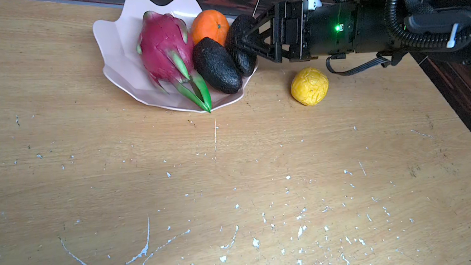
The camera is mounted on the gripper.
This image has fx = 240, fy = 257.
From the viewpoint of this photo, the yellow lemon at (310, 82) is 0.438 m away.
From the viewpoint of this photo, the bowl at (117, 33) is 0.368 m away.
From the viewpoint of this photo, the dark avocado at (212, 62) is 0.338 m away.
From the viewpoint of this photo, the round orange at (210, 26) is 0.367 m away.
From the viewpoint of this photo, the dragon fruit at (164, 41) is 0.334 m away.
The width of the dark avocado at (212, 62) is 0.048 m.
